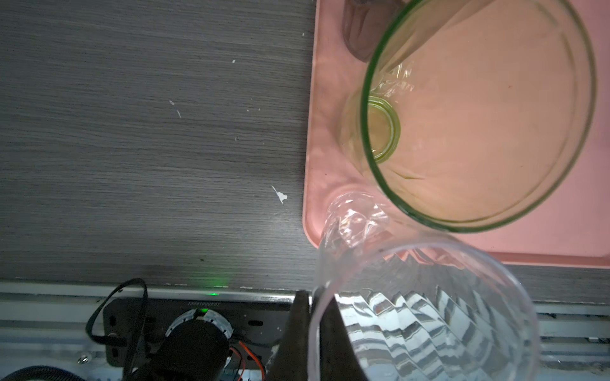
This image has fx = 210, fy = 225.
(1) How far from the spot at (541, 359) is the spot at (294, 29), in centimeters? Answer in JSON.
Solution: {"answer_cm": 45.7}
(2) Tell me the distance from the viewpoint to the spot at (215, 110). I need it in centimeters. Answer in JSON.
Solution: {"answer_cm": 20.3}
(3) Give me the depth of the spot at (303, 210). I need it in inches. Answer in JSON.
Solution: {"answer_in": 8.6}
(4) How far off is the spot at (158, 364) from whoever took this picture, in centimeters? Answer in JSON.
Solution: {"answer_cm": 17.4}
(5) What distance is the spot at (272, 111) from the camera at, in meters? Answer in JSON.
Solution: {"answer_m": 0.205}
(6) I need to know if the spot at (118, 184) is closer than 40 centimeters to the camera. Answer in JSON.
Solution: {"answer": true}
